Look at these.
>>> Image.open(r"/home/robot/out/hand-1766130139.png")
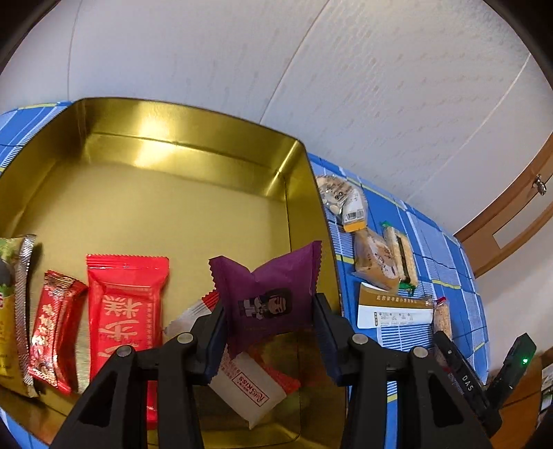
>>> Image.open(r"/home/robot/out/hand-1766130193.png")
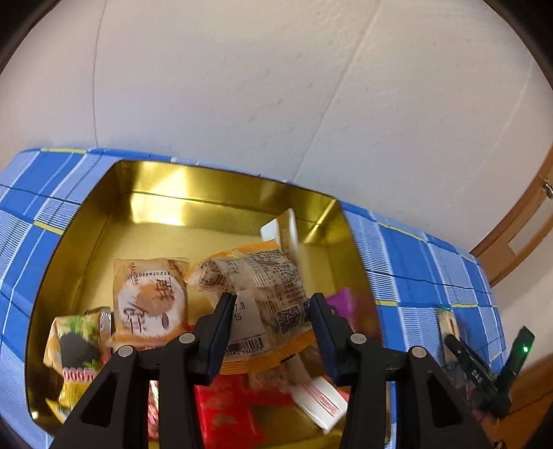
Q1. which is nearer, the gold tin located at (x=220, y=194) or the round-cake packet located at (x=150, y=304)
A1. the round-cake packet

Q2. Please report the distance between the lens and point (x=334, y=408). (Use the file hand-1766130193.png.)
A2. 128 millimeters

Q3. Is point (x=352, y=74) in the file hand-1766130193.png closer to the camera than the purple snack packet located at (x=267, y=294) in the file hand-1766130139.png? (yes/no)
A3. no

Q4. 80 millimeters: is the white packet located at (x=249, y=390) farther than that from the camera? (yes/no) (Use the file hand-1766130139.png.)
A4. yes

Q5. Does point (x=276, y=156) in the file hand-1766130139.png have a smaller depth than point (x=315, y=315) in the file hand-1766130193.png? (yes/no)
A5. no

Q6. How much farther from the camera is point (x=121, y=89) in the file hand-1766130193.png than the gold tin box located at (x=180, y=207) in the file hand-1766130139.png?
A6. 31 millimeters

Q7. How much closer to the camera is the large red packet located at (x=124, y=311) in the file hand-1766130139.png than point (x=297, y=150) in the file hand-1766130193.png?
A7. 222 millimeters

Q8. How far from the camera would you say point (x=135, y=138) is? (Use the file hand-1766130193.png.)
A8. 271 millimeters

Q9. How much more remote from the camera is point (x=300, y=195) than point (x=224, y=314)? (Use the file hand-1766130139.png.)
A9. 99 millimeters

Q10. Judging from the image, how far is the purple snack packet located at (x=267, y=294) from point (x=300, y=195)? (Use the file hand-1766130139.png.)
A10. 118 millimeters

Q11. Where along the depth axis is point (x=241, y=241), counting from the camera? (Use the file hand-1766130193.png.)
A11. 231 millimeters

